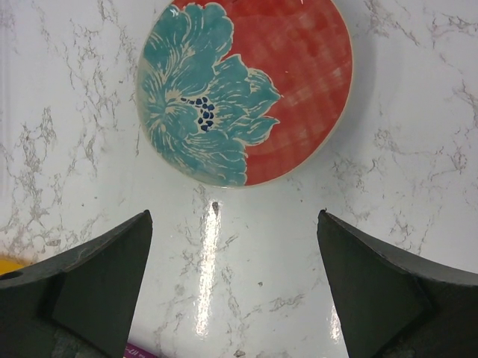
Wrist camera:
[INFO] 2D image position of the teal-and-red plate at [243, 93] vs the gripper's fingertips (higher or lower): higher
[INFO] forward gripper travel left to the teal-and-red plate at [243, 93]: 17.1 centimetres
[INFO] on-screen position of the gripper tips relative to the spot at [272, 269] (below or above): above
